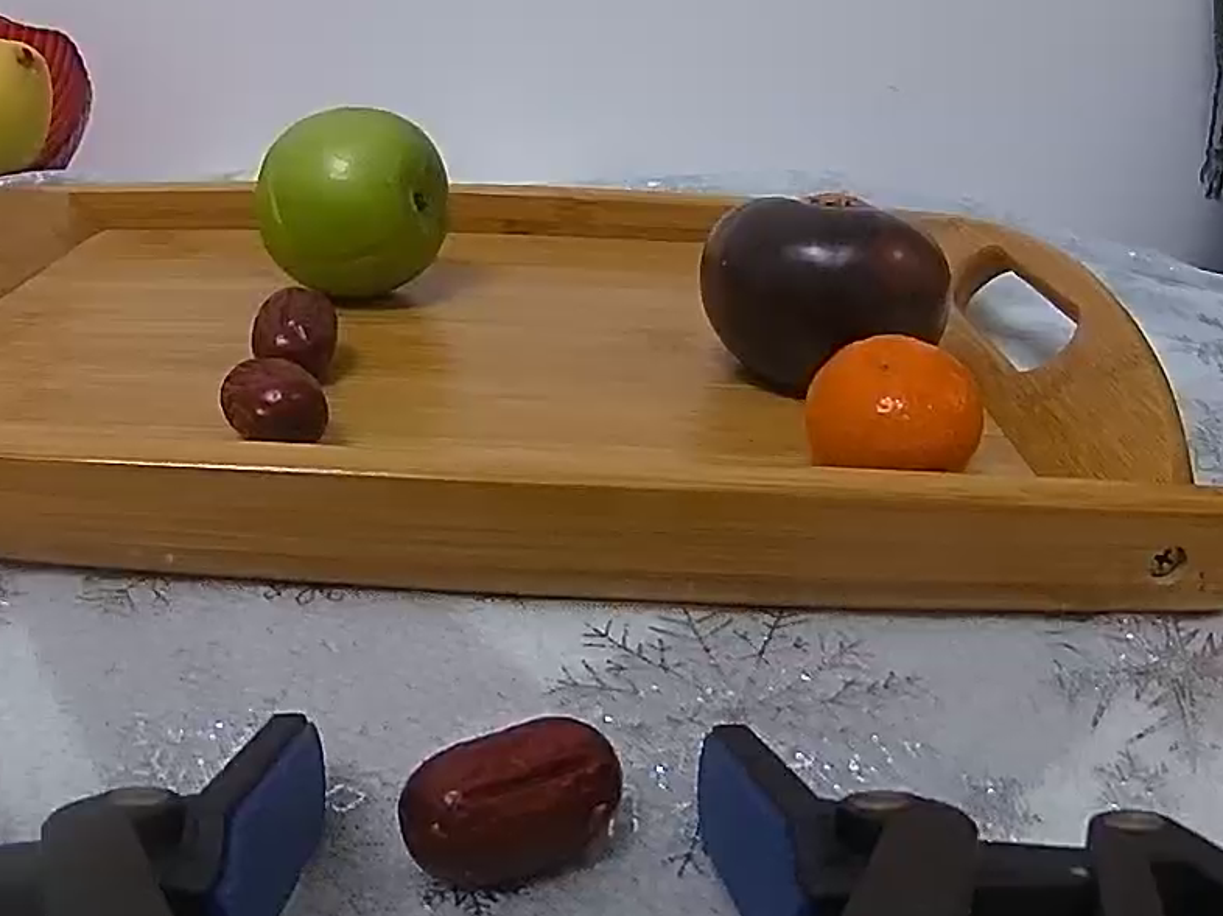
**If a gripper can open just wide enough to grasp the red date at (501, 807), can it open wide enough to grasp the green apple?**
no

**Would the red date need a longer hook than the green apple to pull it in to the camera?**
no

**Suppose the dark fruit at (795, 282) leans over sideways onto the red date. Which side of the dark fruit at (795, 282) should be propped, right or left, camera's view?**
left

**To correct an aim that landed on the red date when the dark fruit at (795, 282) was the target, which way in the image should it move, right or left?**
right

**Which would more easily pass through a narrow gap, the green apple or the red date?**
the red date

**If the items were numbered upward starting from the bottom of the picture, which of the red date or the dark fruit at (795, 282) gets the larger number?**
the dark fruit

